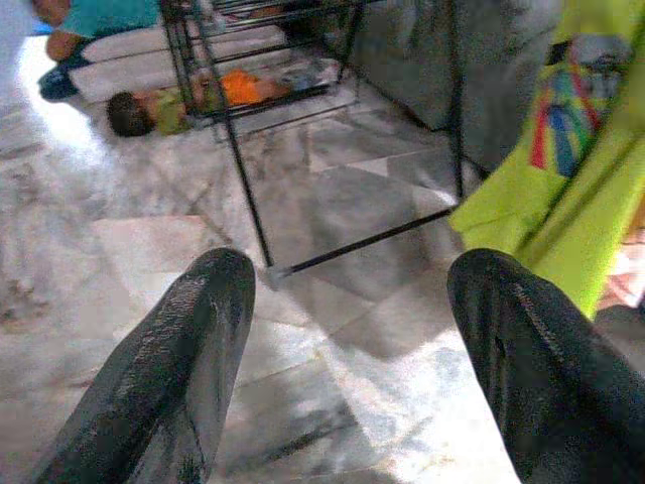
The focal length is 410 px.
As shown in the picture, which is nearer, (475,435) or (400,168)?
(475,435)

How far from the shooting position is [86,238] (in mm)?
1059

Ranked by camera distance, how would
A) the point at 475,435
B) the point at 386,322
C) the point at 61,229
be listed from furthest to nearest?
1. the point at 61,229
2. the point at 386,322
3. the point at 475,435

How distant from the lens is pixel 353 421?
757 mm

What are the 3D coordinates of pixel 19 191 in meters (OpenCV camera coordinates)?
(-0.892, -0.148, 1.183)

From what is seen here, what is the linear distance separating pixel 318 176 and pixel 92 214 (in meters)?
0.638

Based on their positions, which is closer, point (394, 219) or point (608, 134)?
point (608, 134)

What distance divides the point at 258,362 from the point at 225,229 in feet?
1.279

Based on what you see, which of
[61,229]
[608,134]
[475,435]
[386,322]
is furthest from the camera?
[61,229]

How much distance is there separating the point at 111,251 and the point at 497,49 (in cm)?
105.2

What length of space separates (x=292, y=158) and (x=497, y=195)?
2.799 feet

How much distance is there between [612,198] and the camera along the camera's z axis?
37.2cm

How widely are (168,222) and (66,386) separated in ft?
1.482

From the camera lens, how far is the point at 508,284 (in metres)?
0.077

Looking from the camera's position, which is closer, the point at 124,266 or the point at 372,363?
the point at 372,363

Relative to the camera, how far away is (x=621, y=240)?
38.2cm

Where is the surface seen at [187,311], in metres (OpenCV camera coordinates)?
(-0.023, 0.011, 0.068)

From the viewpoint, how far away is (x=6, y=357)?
33.69 inches

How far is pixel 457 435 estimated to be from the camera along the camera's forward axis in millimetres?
738

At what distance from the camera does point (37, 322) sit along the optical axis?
0.902 m

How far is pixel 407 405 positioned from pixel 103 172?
1.083 meters

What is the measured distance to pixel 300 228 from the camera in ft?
3.528

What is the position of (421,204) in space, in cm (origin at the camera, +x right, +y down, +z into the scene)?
(26.5, -10.5, 113.7)
